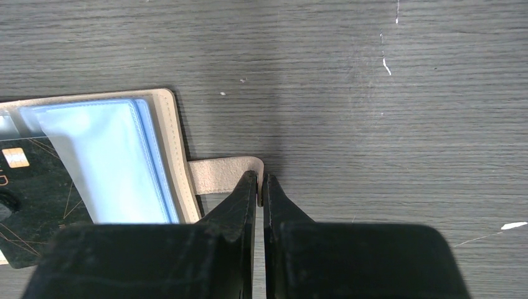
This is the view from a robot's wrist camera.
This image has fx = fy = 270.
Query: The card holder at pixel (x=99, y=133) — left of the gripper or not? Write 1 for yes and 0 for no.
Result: 1
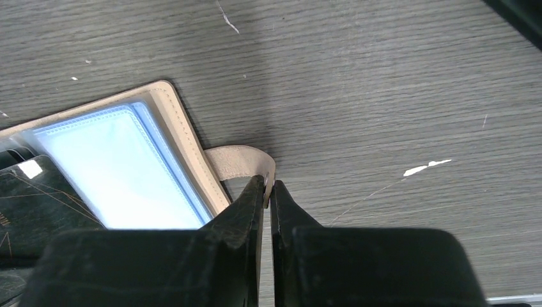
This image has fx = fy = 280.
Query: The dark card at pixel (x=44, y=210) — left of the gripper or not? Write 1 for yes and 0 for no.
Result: 1
